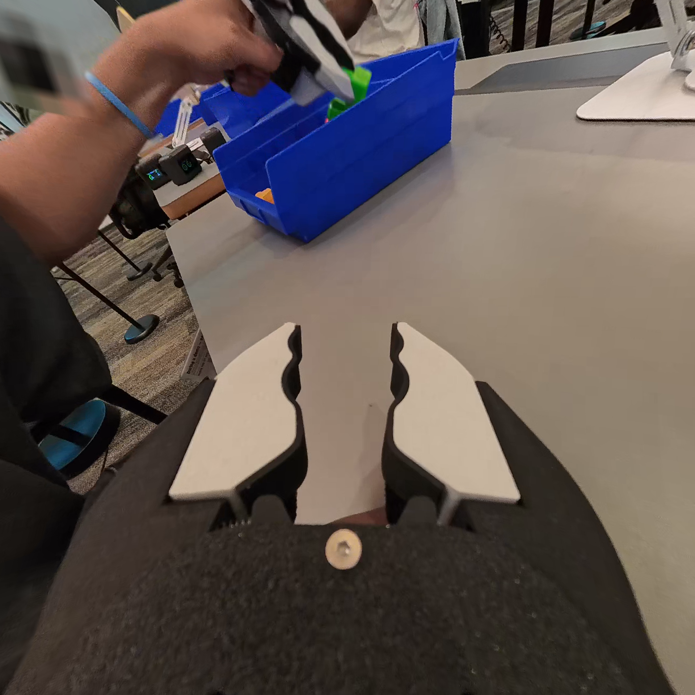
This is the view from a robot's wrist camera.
Comparing the surface at (103, 175) with the grey bench located at (526, 263), the object at greater depth is the surface at (103, 175).
The z-distance from the camera to the surface at (688, 11) is 66.7 inches.
From where the picture was taken, the surface at (643, 308) is about 7.0 inches away.
The segment joining the grey bench located at (526, 263) and the surface at (359, 386) has a length of 6.5 inches.
The distance from the camera to the surface at (282, 196) minus the distance to the surface at (359, 386) comes out to 4.2 inches.
Relative to the camera, the surface at (356, 621) sits at a depth of 1.6 inches.
Judging by eye, the surface at (187, 502) is 2.4 inches from the camera.
